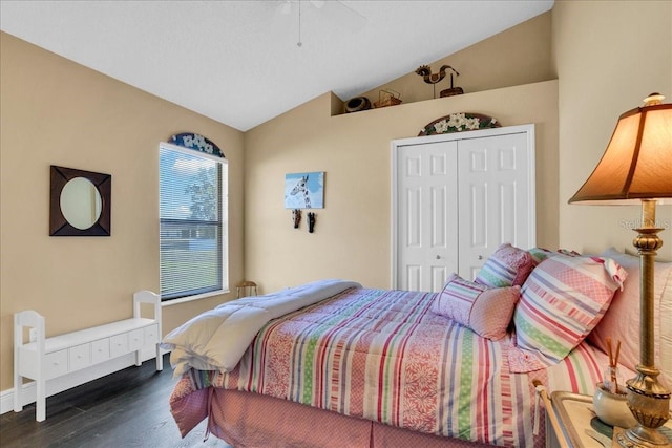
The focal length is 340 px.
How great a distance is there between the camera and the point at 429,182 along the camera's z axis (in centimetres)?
359

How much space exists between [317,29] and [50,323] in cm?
316

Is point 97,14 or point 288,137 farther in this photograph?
point 288,137

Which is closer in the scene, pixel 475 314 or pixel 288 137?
pixel 475 314

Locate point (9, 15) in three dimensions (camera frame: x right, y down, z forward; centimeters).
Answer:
(-210, -135, 221)

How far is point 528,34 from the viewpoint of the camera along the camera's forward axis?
3.45 m

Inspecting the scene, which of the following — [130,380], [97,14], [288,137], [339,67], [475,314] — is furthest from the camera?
[288,137]

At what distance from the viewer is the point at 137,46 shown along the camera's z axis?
271 cm

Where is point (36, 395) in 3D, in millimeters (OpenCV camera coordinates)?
(-2082, 1189, 2385)

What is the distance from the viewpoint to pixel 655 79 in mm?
1347

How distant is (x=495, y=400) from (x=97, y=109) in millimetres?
3476

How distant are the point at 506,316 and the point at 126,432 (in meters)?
2.24

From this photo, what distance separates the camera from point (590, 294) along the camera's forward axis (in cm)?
126

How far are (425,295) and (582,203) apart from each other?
5.72 feet

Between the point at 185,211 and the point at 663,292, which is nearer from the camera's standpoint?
the point at 663,292

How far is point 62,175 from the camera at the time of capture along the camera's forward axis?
2635 mm

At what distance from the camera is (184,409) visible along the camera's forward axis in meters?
1.76

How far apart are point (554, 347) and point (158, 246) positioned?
3373 mm

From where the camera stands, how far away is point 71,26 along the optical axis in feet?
7.85

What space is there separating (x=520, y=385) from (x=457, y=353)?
0.24m

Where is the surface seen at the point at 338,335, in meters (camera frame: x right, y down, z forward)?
(0.01, 0.53, 1.63)

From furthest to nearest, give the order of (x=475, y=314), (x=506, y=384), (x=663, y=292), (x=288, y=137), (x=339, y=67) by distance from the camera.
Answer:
(x=288, y=137) > (x=339, y=67) > (x=475, y=314) > (x=506, y=384) > (x=663, y=292)

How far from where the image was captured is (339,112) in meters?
4.22
